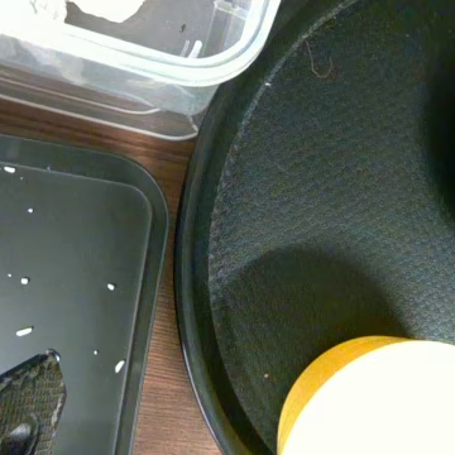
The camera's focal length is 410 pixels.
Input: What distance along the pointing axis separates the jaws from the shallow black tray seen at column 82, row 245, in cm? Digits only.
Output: 9.8
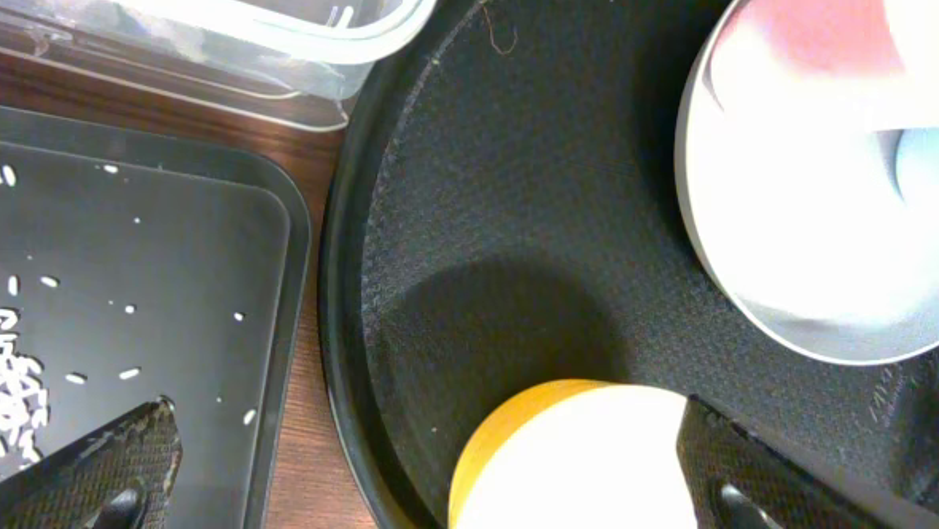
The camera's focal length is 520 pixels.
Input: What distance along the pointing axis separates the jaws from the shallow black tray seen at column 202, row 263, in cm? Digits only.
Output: 9.9
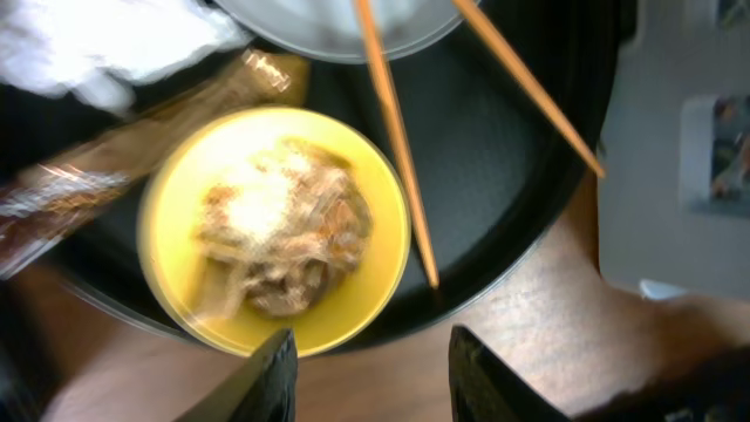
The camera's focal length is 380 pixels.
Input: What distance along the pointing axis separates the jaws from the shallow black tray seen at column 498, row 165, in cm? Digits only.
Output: 16.8
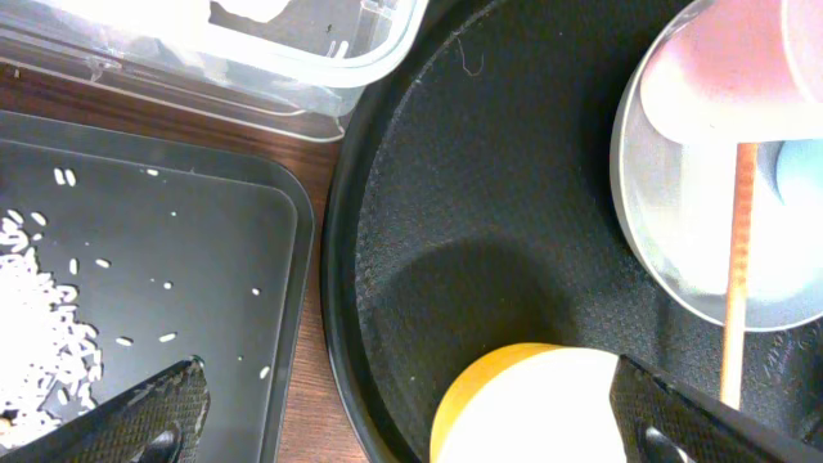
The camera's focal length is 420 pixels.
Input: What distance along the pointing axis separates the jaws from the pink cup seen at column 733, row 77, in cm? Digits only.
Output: 10.1
